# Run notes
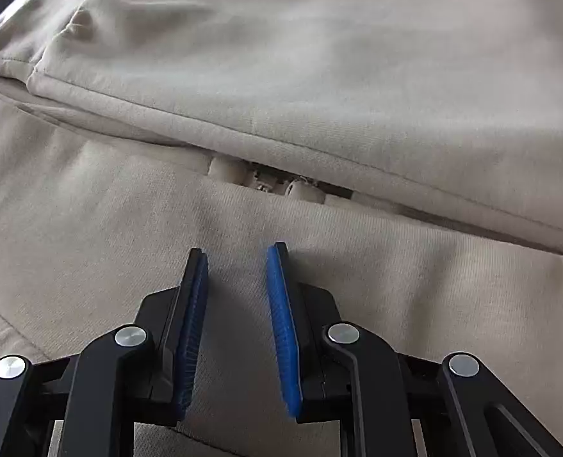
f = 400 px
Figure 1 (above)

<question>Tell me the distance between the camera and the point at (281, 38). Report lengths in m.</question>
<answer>0.18</answer>
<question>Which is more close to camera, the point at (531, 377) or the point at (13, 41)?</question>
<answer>point at (531, 377)</answer>
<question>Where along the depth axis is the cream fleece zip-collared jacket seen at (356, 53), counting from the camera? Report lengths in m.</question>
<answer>0.16</answer>
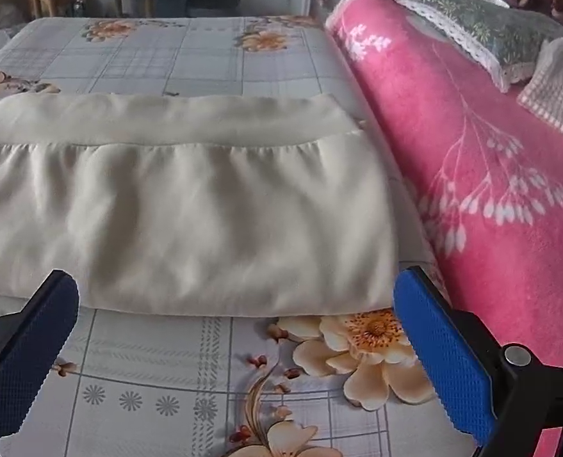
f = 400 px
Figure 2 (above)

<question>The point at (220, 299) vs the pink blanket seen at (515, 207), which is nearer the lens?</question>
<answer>point at (220, 299)</answer>
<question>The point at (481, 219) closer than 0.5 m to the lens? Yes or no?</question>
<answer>Yes</answer>
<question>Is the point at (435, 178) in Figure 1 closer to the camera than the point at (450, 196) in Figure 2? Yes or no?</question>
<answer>Yes</answer>
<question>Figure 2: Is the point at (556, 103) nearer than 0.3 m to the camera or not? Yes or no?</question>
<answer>No</answer>
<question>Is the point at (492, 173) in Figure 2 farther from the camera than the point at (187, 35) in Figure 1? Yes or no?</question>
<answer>Yes</answer>
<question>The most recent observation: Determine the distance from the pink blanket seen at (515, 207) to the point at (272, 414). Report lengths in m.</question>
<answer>0.28</answer>
